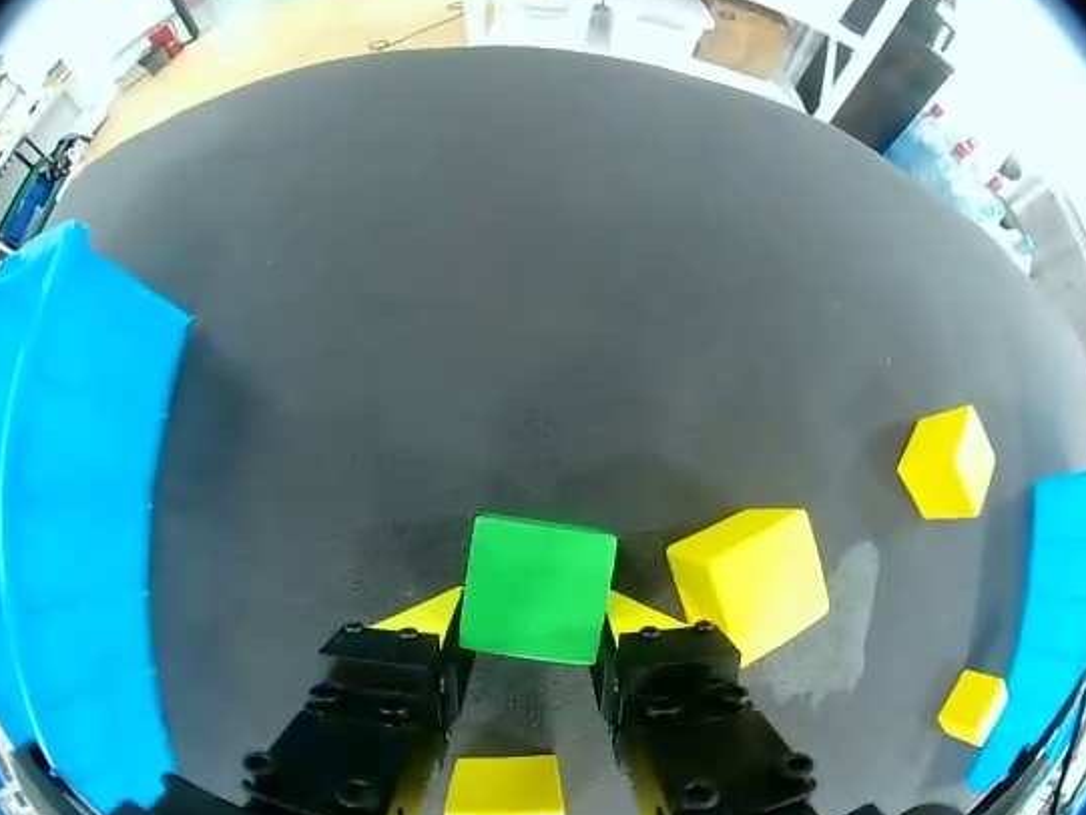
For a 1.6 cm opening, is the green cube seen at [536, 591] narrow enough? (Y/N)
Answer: N
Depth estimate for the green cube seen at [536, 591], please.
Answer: approximately 8.9 cm
